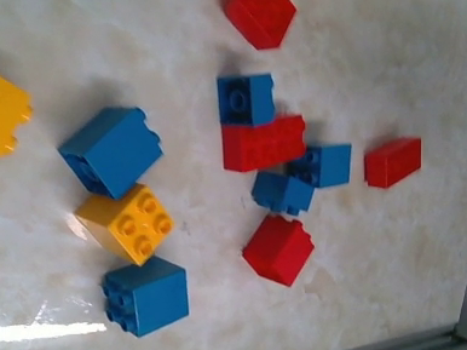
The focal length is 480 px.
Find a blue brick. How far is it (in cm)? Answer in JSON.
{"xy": [244, 96], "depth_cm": 30.4}
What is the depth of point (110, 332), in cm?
30.1
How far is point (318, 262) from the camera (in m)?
0.426
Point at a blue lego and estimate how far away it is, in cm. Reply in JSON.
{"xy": [115, 148], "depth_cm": 24.4}
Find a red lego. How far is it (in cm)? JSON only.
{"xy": [260, 11], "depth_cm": 30.2}
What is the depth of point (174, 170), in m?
0.309
